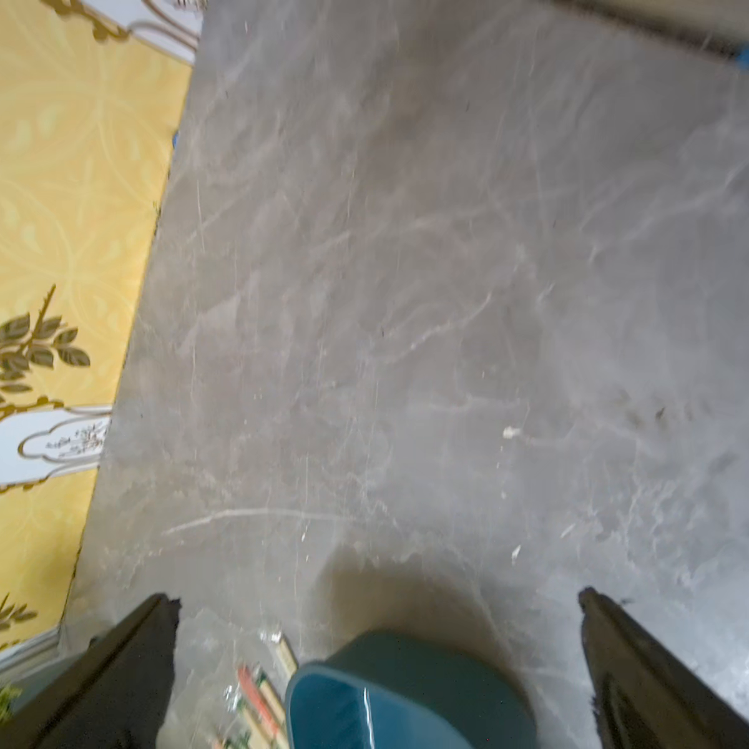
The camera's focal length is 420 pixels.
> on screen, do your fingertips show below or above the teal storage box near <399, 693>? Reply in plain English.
In the 2D image, the fingertips are above the teal storage box near <399, 693>.
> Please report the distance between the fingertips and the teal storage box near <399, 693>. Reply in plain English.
I'd put it at 17.7 cm.
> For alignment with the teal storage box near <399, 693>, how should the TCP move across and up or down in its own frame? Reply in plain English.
Move 1.9 cm to the right and 16.1 cm down.
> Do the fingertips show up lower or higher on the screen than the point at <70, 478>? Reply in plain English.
The fingertips are lower in the picture.
